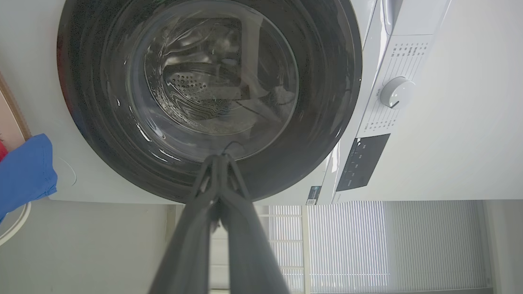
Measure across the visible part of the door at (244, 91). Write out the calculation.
Actual size ≈ 49.0 cm
Edge pixels: (62, 91), (358, 91)
Size in pixels = 358 - 62 = 296 px
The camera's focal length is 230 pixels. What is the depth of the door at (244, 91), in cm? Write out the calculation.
Distance from the camera = focal length * actual size / size in pixels = 230 * 49.0 / 296 = 38.1 cm
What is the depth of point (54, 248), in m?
0.67
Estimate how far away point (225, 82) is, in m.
0.45
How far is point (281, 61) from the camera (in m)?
0.41
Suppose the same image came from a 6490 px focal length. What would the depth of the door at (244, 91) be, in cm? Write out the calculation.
Distance from the camera = focal length * actual size / size in pixels = 6490 * 49.0 / 296 = 1074.4 cm
